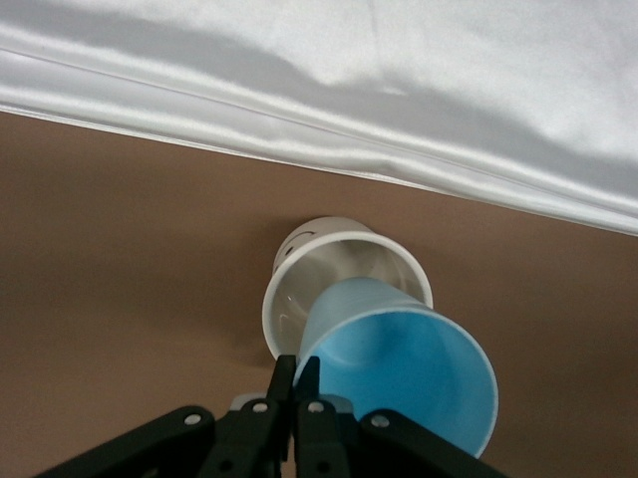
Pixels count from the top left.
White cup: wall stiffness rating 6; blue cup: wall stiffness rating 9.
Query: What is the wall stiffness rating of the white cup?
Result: 6
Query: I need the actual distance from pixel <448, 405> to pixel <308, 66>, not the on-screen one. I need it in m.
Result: 0.216m
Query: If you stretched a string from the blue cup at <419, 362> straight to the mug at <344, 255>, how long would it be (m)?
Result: 0.107m
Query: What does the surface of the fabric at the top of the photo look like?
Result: It looks smooth and shiny, like satin, with soft folds along its edge.
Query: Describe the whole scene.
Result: A black gripper is at the bottom of the view, with its fingertips at a blue cup. A white cup is just behind the blue one, over a plain brown surface. A pale, silvery cloth stretches across the top.
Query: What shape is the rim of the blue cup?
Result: Round
